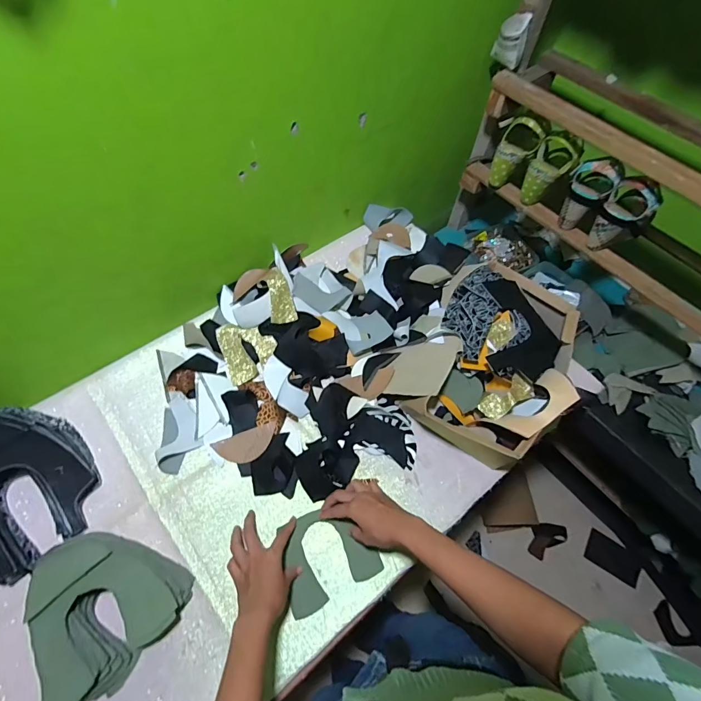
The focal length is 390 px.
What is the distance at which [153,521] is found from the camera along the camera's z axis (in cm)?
62.4

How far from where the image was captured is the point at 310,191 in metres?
0.755

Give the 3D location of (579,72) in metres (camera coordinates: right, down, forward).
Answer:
(0.478, -0.580, 0.786)

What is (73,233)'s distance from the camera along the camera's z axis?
1.838 feet

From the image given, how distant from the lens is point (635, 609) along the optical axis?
49.41 inches

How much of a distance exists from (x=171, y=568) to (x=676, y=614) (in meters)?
1.562

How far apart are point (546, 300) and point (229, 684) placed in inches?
29.19

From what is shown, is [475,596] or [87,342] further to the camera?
[87,342]

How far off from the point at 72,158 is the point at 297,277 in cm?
41.2

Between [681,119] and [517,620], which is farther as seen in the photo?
[681,119]

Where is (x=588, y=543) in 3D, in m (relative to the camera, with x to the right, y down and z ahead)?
(0.819, 0.663, 1.344)

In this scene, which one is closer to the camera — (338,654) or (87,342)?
(87,342)

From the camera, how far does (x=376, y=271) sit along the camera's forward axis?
33.77 inches

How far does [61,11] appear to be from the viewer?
372mm

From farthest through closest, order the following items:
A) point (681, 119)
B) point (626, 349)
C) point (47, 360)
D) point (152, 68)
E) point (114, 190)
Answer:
point (626, 349)
point (681, 119)
point (47, 360)
point (114, 190)
point (152, 68)

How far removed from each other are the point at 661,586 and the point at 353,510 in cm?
137.0

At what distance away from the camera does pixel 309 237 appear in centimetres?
85.7

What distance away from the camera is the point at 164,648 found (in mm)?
545

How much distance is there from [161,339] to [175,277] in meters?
0.135

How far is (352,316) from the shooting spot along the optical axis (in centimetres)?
82.3

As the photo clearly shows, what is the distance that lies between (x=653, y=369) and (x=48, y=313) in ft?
4.037

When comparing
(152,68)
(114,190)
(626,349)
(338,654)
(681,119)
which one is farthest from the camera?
(338,654)

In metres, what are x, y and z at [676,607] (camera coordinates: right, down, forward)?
(1.064, 0.836, 1.277)
